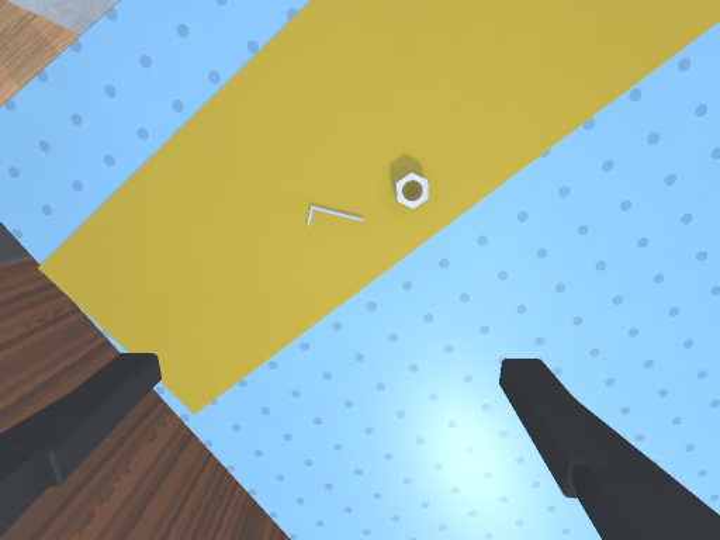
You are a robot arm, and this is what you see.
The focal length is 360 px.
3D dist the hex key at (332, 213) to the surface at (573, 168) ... 8.1 inches
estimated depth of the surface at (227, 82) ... 11.4 inches
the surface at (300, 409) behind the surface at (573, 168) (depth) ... 2.9 inches
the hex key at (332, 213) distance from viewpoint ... 12.3 inches
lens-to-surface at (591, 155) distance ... 11.8 inches
